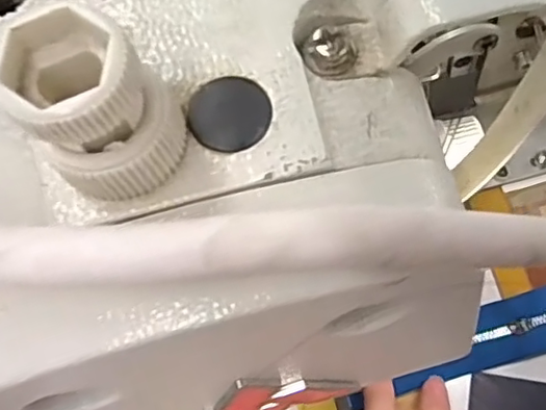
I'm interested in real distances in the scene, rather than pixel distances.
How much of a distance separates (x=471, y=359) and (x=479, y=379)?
1.2cm

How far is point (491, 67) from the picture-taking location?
1.129ft

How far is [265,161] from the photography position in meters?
0.096

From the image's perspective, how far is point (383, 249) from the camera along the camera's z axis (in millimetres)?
81

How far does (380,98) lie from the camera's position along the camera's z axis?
104mm

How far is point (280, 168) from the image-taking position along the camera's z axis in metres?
0.095

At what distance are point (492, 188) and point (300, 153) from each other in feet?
0.922

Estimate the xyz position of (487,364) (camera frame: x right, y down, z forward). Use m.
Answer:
(0.113, 0.084, 0.321)

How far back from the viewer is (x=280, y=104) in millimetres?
99

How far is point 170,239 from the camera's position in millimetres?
81

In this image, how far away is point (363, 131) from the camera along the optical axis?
101 millimetres

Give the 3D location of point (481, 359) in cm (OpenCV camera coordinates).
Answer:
(11.0, 8.2, 32.2)

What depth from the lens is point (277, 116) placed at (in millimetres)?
98

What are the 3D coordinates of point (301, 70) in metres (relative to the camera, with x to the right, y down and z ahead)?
(0.005, -0.021, 0.101)
